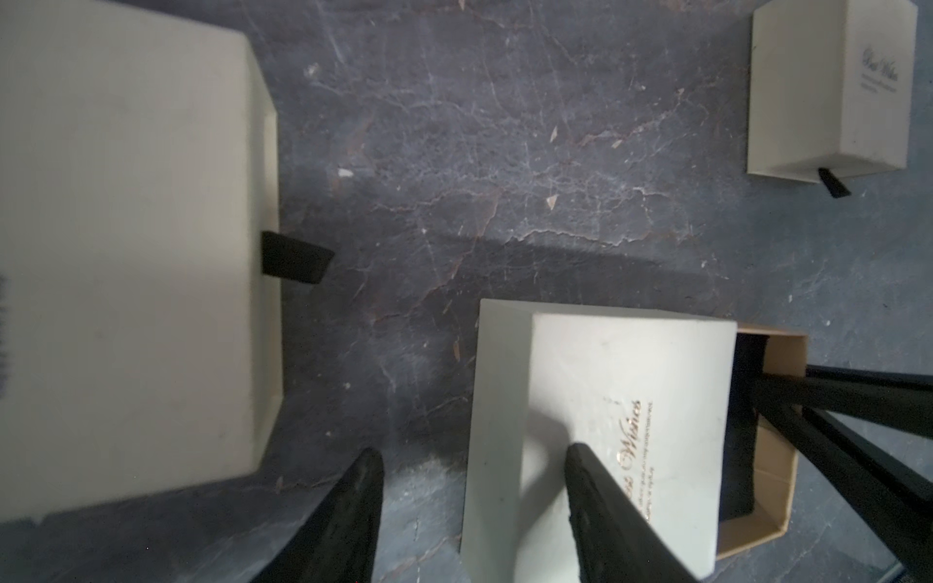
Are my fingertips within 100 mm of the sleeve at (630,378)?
Yes
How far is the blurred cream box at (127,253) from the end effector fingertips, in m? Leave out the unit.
0.089
